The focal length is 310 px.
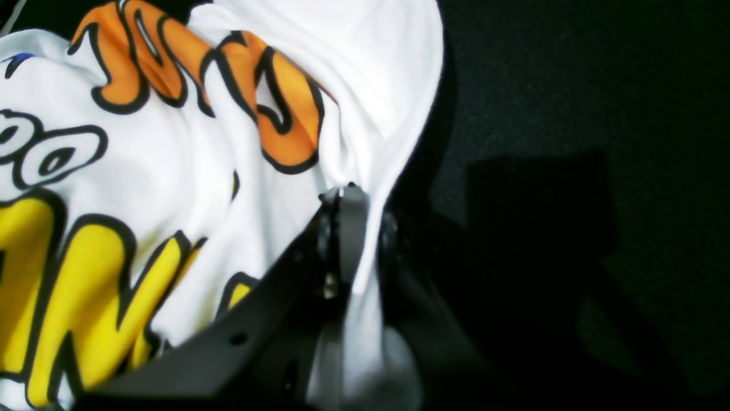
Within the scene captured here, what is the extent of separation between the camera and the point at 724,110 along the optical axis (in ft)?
0.28

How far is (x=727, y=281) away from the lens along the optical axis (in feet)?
0.25
